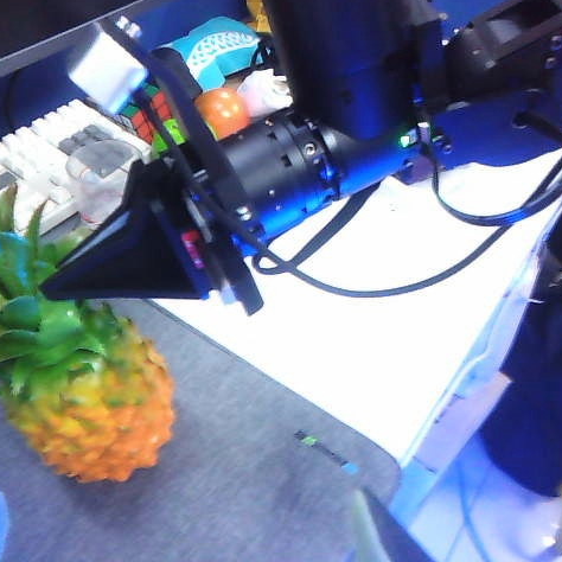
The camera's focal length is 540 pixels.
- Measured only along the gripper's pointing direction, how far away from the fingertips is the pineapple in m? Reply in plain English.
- The pineapple: 0.173 m.
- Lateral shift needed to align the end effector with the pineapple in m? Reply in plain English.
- Looks like 0.074 m to the left.
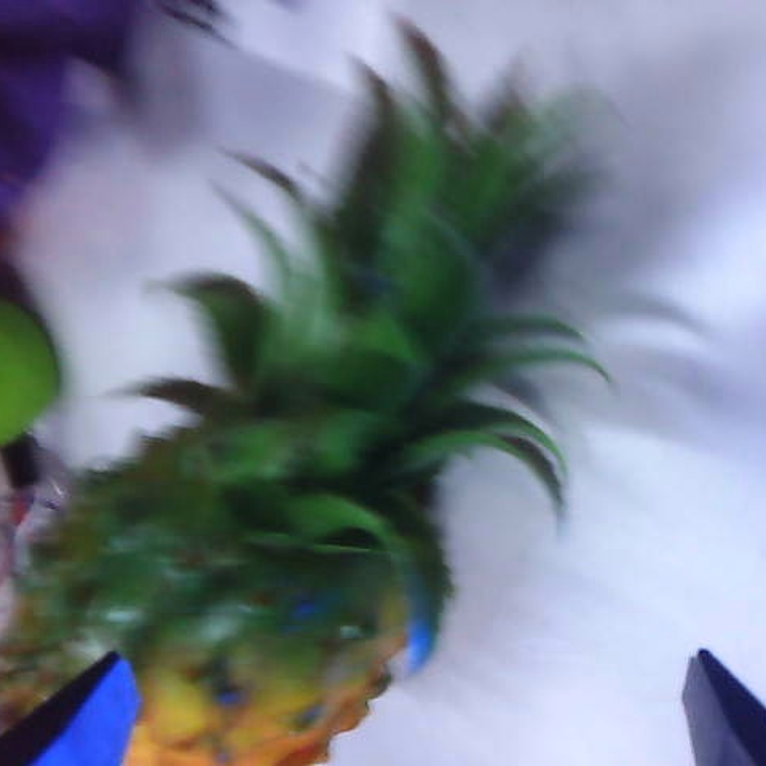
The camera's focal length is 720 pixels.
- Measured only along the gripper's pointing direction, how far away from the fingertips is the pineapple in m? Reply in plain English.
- The pineapple: 0.045 m.
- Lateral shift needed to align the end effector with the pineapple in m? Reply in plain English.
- Looks like 0.037 m to the left.
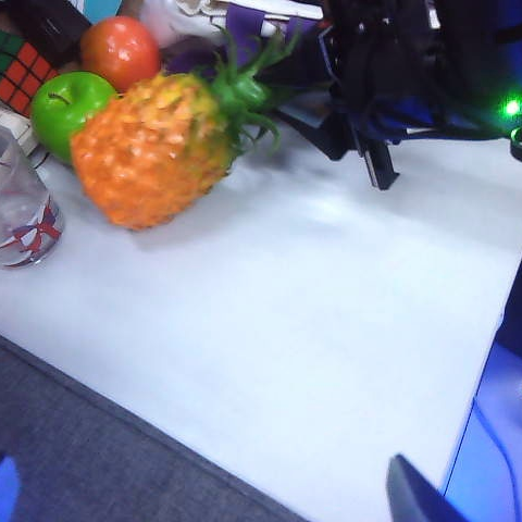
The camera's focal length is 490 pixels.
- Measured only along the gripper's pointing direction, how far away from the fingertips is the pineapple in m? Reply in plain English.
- The pineapple: 0.277 m.
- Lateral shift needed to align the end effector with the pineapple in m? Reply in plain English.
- Looks like 0.051 m to the left.
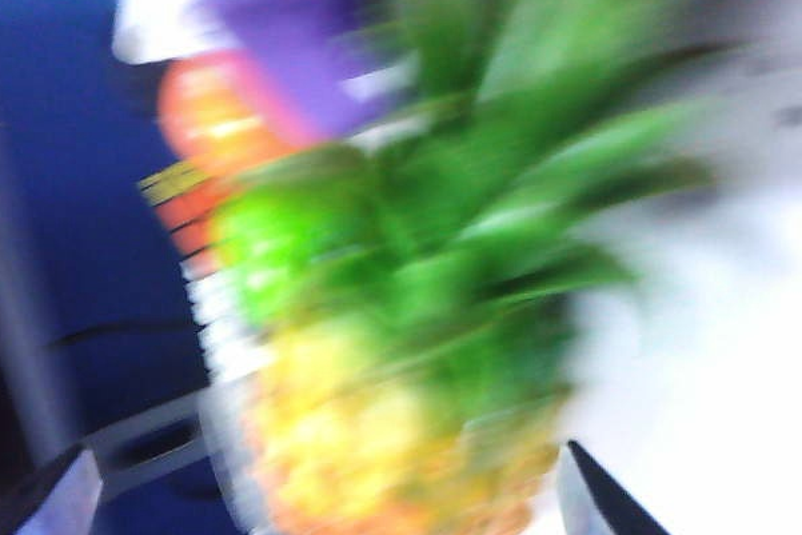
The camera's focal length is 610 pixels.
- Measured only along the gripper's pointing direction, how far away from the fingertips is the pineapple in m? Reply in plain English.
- The pineapple: 0.032 m.
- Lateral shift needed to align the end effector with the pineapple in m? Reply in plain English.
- Looks like 0.015 m to the right.
